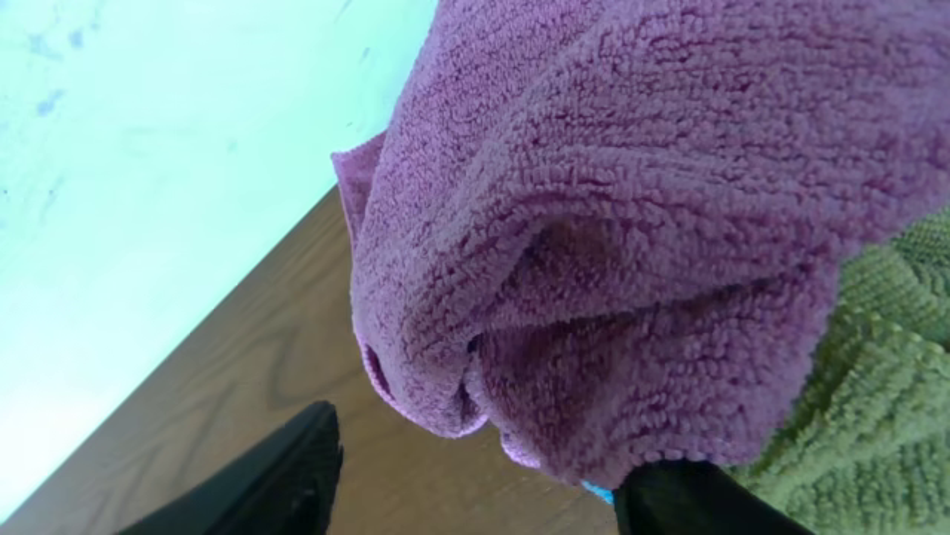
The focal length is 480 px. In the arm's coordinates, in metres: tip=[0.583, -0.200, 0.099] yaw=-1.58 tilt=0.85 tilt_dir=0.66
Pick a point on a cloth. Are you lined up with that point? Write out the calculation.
Cloth: pixel (698, 213)
Going straight down, the gripper lands at: (636, 407)
Offset right in the picture ≈ 0.043 m
Offset up in the picture ≈ 0.043 m
Picture right, in the arm's axes = (cos(yaw), sin(yaw)) = (cos(-1.58), sin(-1.58)) = (-0.009, -1.000)
Picture up, in the arm's axes = (-sin(yaw), cos(yaw)) = (1.000, -0.009)
Move = offset right × picture right + offset up × picture up = 0.043 × (-0.009, -1.000) + 0.043 × (1.000, -0.009) = (0.043, -0.043) m
Target = tip + move = (0.583, -0.200) + (0.043, -0.043) = (0.626, -0.243) m
Distance to move = √(0.043² + (-0.043)²) = 0.061 m
Lined up (within 0.02 m)? 0.061 ≥ 0.02, so no
